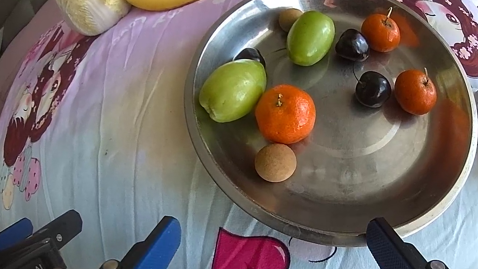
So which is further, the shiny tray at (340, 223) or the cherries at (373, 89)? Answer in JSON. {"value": "cherries"}
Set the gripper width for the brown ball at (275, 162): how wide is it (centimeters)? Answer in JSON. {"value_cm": 2.8}
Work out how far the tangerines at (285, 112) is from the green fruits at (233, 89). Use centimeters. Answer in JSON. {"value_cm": 3.7}
